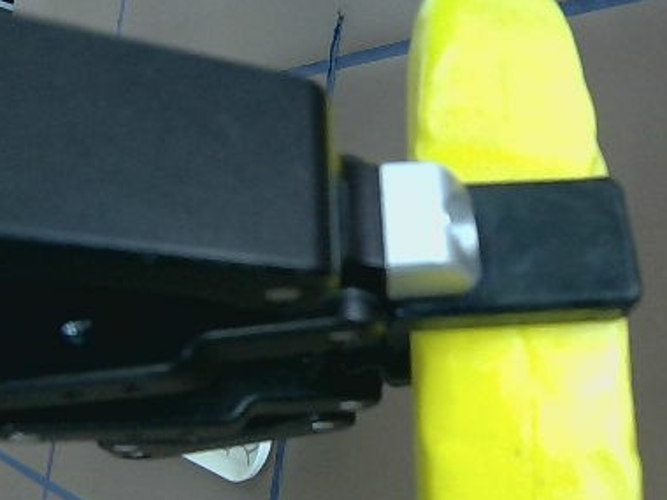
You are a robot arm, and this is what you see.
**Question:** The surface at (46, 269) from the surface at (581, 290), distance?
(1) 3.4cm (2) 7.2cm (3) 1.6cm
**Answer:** 2

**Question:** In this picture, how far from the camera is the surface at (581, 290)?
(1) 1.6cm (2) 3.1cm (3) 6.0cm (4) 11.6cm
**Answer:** 4

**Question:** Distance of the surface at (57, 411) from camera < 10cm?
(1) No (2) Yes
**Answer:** 1

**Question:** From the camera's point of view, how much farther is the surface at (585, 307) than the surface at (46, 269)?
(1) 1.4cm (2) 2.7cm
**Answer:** 2

